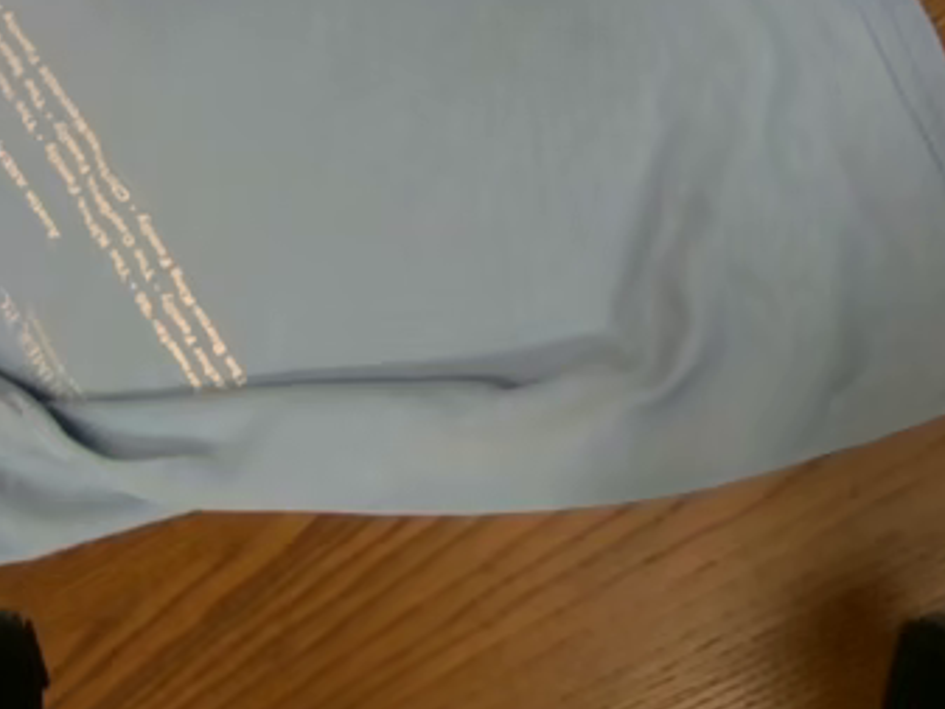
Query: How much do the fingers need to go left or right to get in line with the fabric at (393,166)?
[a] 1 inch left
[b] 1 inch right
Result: a
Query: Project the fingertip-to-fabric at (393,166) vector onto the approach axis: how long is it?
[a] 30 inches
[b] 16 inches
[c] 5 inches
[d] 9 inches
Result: d
